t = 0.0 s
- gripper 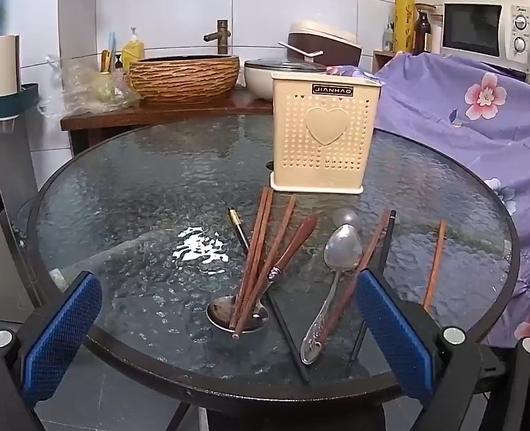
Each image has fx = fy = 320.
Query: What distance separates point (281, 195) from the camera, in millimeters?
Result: 433 mm
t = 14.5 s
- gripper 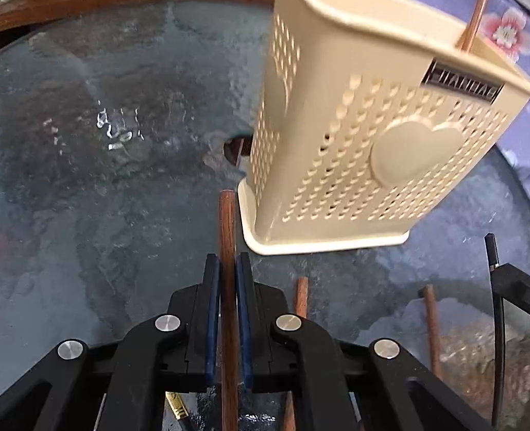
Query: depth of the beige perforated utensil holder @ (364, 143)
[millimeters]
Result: 132 mm
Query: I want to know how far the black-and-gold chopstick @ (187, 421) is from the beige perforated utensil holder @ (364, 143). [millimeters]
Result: 163 mm
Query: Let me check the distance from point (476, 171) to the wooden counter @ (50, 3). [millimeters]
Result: 742 mm
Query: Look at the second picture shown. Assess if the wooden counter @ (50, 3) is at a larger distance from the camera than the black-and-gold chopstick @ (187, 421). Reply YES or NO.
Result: YES
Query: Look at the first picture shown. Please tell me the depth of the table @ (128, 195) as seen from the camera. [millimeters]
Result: 413 mm
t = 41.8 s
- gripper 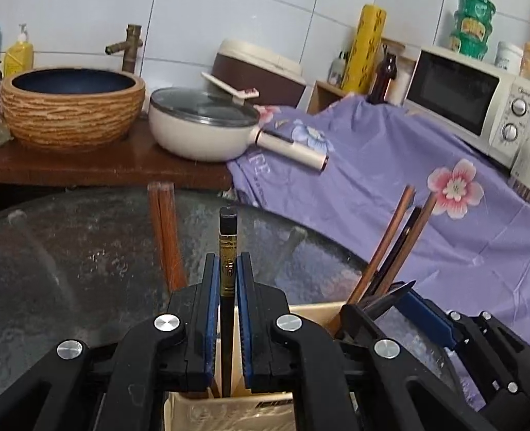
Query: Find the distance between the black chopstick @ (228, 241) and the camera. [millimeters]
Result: 125 mm
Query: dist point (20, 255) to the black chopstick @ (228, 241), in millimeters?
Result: 402 mm
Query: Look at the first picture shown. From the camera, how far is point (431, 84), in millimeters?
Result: 964 mm
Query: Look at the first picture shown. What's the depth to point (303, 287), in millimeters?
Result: 283 mm
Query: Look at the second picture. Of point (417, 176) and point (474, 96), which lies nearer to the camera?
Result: point (474, 96)
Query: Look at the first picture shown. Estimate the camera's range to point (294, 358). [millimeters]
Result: 215 mm
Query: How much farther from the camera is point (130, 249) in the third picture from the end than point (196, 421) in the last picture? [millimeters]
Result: 139 mm
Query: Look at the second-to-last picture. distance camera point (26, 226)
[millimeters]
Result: 175 mm
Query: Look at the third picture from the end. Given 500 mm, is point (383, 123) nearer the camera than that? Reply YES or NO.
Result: NO
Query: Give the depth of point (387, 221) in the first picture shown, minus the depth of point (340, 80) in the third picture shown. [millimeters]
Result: -787 mm
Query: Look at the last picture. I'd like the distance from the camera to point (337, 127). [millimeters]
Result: 1001 mm
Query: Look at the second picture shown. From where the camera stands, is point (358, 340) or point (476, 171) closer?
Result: point (358, 340)
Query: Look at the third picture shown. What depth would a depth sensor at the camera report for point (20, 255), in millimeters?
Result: 350 mm
